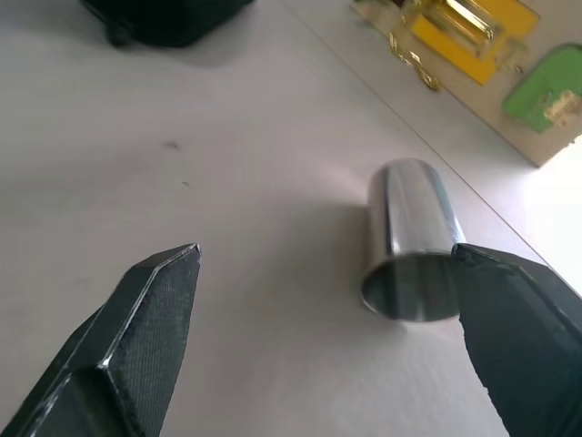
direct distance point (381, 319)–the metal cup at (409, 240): 5 centimeters
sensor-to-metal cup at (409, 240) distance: 17 centimeters
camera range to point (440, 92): 37 centimeters
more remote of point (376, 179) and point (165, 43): point (165, 43)
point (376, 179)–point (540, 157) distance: 23 centimeters
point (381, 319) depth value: 19 centimeters
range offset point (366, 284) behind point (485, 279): 11 centimeters
